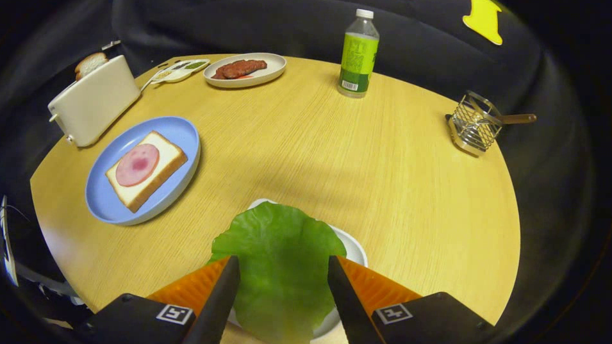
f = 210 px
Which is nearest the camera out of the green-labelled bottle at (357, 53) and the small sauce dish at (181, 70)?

the green-labelled bottle

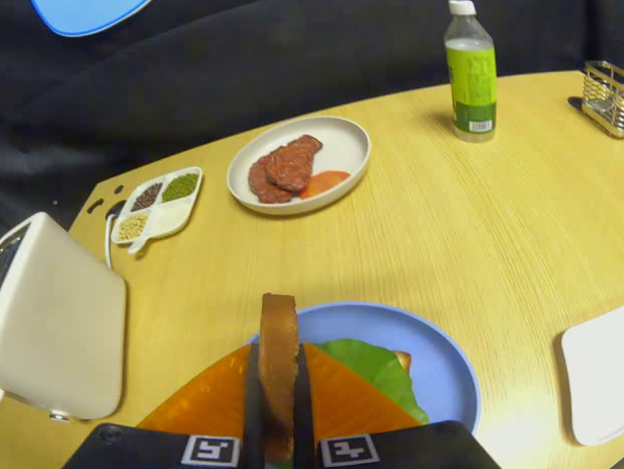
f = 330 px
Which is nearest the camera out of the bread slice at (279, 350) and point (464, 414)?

the bread slice at (279, 350)

